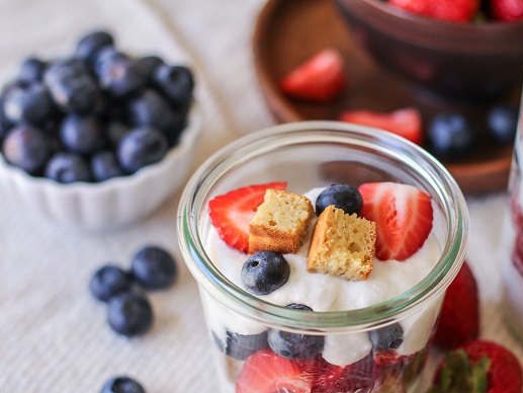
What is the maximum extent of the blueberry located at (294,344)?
around 16 mm
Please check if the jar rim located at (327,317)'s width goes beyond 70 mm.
Yep
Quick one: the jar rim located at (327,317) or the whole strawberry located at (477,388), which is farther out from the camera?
Probably the whole strawberry.
